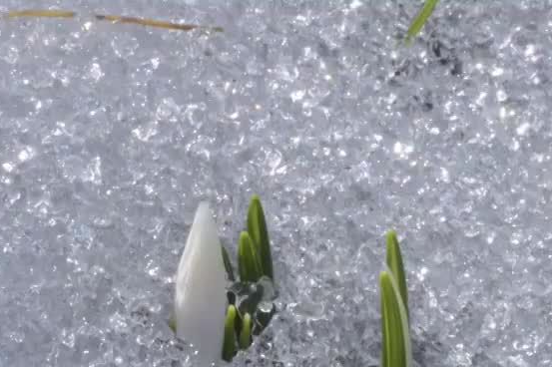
Query: Calculate the distance from point [133, 89] to the green sprout at pixel [393, 334]. Tell me briefly.
Result: Around 2.9 in, point to point.
Query: From where this photo was taken, how far away is the green sprout at pixel [393, 334]? Tell me briefly.
Result: Roughly 12.8 in.
Query: Point [133, 89]: more than 30 in from the lens or not?
Result: no
Query: How far away does the white petal at pixel [202, 287] sit from the point where this was shot? Tell me briefly.
Result: About 12.9 in from the camera.
